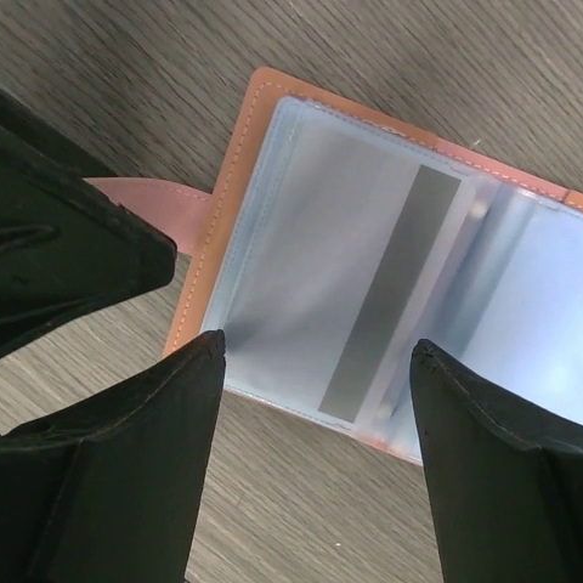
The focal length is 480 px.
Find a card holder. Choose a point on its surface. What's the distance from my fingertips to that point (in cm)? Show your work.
Where the fingertips would meet: pixel (314, 348), depth: about 14.9 cm
Card holder: pixel (361, 237), depth: about 14.6 cm
Ahead = object depth - fingertip depth = 14.6 - 14.9 = -0.3 cm
Right of the fingertips: about 1.4 cm
Down from the fingertips: about -3.4 cm
Distance = sqrt(ahead^2 + right^2 + down^2) = sqrt((-0.3)^2 + 1.4^2 + (-3.4)^2) = 3.7 cm
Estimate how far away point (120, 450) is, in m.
0.075
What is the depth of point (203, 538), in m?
0.186
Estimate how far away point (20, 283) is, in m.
0.099
